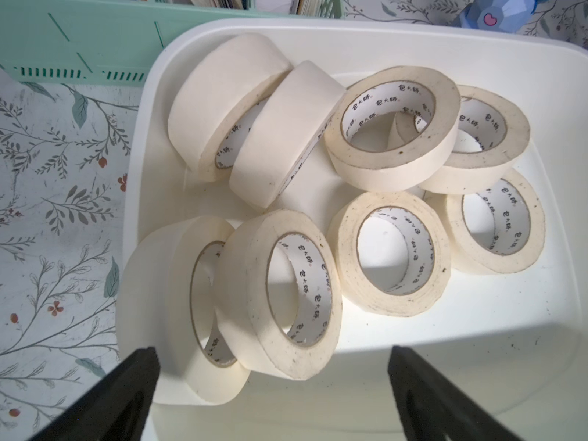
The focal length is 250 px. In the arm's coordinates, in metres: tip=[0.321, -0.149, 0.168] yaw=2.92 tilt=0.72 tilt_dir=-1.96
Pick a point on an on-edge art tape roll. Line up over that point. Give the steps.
On-edge art tape roll: at (166, 317)
Spot straight below the gripper: (257, 333)
Offset right in the image ≈ -0.049 m
Offset up in the image ≈ 0.011 m
Image right, in the arm's axes = (cos(yaw), sin(yaw)) = (cos(2.92), sin(2.92)) = (-0.976, 0.220)
Image up, in the arm's axes = (-sin(yaw), cos(yaw)) = (-0.220, -0.976)
Move = offset right * image right + offset up * image up = -0.049 * (-0.976, 0.220) + 0.011 * (-0.220, -0.976) = (0.045, -0.022) m
New position = tip + move = (0.321, -0.149) + (0.045, -0.022) = (0.366, -0.171) m
Distance to move = sqrt(0.045^2 + (-0.022)^2) = 0.050 m
Lined up before moving (within 0.02 m)? 0.050 >= 0.02, so no
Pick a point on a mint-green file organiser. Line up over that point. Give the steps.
Mint-green file organiser: at (85, 42)
Spot straight below the gripper: (257, 333)
Offset right in the image ≈ -0.151 m
Offset up in the image ≈ 0.222 m
Image right, in the arm's axes = (cos(yaw), sin(yaw)) = (cos(2.92), sin(2.92)) = (-0.976, 0.220)
Image up, in the arm's axes = (-sin(yaw), cos(yaw)) = (-0.220, -0.976)
Move = offset right * image right + offset up * image up = -0.151 * (-0.976, 0.220) + 0.222 * (-0.220, -0.976) = (0.099, -0.250) m
New position = tip + move = (0.321, -0.149) + (0.099, -0.250) = (0.420, -0.399) m
Distance to move = sqrt(0.099^2 + (-0.250)^2) = 0.269 m
Lined up before moving (within 0.02 m)? 0.269 >= 0.02, so no
